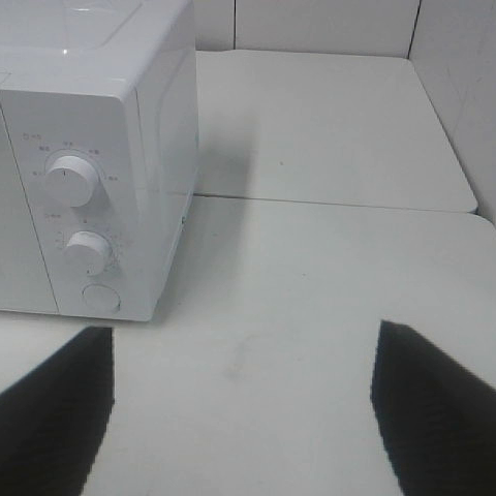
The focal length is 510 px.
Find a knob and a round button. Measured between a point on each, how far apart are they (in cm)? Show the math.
Knob: pixel (72, 178), depth ≈ 39.8 cm
Round button: pixel (102, 299), depth ≈ 50.1 cm
Difference across the image ≈ 10.8 cm
Depth difference = 50.1 - 39.8 = 10.3 cm
Straight-line distance = √(difference across the image² + depth difference²) = √(10.8² + 10.3²) = 14.9 cm
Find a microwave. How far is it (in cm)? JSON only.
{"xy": [56, 107], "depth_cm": 38.2}
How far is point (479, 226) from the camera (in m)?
0.68
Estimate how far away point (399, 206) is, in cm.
71.5
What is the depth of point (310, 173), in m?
0.78
